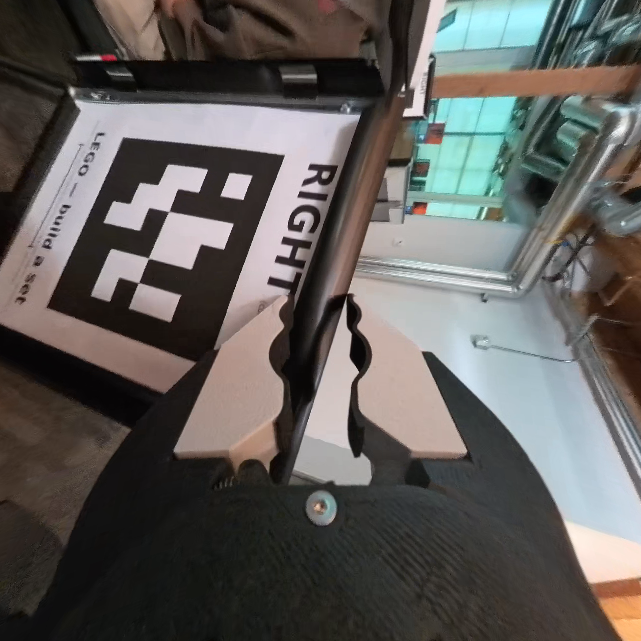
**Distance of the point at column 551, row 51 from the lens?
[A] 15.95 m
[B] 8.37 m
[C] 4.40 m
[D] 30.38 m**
C

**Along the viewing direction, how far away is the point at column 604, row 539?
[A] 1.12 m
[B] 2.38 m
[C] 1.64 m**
C

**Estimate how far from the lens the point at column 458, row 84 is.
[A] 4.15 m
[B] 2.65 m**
B

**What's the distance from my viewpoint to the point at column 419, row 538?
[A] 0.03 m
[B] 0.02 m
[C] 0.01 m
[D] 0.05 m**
D

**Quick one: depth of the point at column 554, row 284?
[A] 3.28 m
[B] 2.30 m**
A

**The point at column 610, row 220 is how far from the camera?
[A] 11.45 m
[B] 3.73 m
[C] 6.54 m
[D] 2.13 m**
D

